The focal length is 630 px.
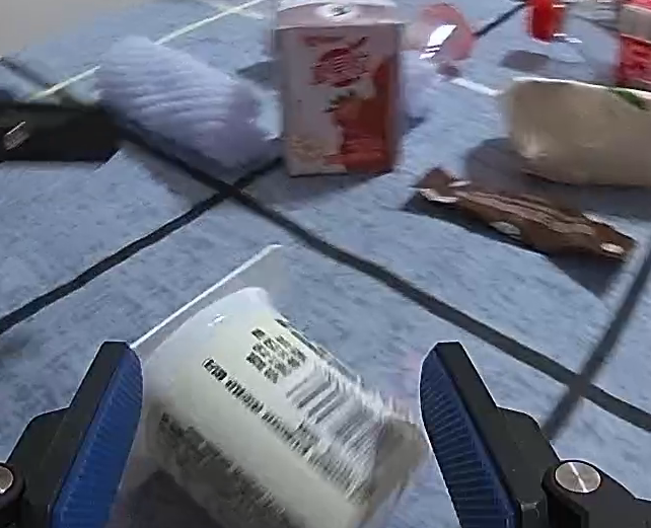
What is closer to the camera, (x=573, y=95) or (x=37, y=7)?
(x=573, y=95)

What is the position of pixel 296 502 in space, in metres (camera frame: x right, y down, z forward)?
(-0.005, 0.048, 0.120)

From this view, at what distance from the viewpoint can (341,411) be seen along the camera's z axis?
128mm

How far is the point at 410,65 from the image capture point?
0.930ft

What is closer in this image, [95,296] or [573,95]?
[95,296]

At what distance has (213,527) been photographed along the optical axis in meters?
0.154

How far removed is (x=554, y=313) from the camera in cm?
20.9

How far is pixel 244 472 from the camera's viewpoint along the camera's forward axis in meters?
0.122

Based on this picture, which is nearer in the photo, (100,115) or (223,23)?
(100,115)

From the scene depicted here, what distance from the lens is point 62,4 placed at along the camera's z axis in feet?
3.635

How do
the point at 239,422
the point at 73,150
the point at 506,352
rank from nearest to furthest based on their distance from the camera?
the point at 239,422, the point at 73,150, the point at 506,352

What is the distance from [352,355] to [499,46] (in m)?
0.262

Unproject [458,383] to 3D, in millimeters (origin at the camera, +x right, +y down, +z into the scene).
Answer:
(22, 20, 102)

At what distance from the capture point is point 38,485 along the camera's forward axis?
74 mm

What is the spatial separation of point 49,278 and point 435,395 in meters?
0.170

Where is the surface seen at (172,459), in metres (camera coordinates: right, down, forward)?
(-0.033, 0.044, 0.130)

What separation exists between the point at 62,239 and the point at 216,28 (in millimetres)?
222

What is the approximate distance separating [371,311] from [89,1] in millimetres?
1200

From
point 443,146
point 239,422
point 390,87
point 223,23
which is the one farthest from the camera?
point 223,23

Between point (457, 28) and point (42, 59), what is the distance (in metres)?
0.272

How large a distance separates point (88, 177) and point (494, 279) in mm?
183

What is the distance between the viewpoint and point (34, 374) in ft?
0.623

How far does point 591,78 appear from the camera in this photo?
1.112 feet
